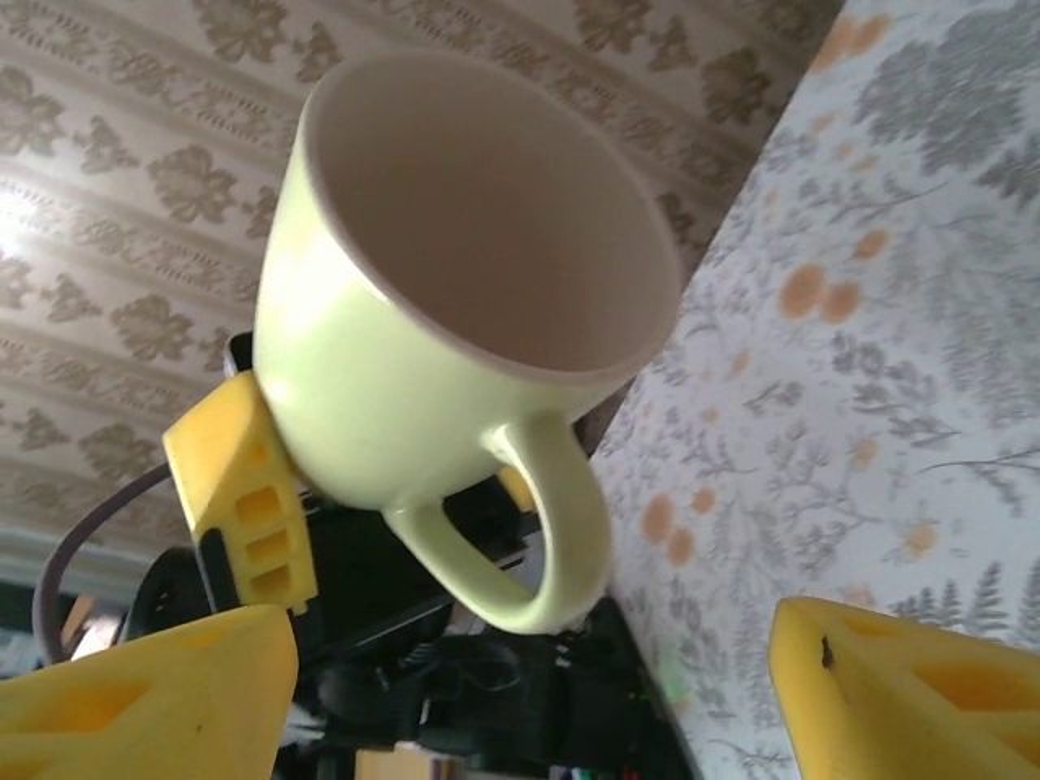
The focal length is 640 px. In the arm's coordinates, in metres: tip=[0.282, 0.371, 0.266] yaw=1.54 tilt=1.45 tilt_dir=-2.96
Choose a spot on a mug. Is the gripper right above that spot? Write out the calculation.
Mug: at (472, 277)
Spot straight below the gripper: right of the image
Gap right in the image ≈ -0.003 m
Gap up in the image ≈ 0.098 m
Image right, in the arm's axes = (cos(yaw), sin(yaw)) = (cos(1.54), sin(1.54)) = (0.031, 1.000)
Image up, in the arm's axes = (-sin(yaw), cos(yaw)) = (-1.000, 0.031)
Move = gap right × image right + gap up × image up = -0.003 × (0.031, 1.000) + 0.098 × (-1.000, 0.031) = (-0.098, 0.000) m
Target = tip + move = (0.282, 0.371) + (-0.098, 0.000) = (0.184, 0.371) m
Distance to move = √((-0.098)² + 0.000²) = 0.098 m
Lined up (within 0.02 m)? 0.098 ≥ 0.02, so no
